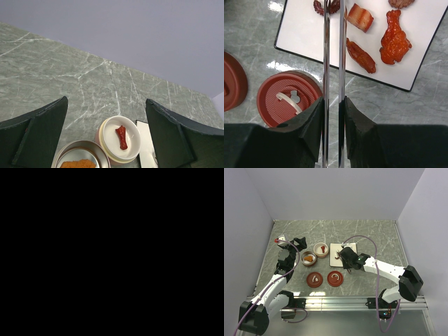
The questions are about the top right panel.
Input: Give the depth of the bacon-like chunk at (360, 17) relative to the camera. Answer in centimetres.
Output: approx. 18.2 cm
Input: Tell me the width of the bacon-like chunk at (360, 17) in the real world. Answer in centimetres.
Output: approx. 3.4 cm
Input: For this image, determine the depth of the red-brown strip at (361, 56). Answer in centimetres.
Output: approx. 19.1 cm
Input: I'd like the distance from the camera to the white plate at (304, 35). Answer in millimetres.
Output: approx. 203 mm
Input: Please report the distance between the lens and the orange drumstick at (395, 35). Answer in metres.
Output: approx. 0.179 m
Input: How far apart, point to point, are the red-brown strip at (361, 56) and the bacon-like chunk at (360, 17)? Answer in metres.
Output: approx. 0.051 m
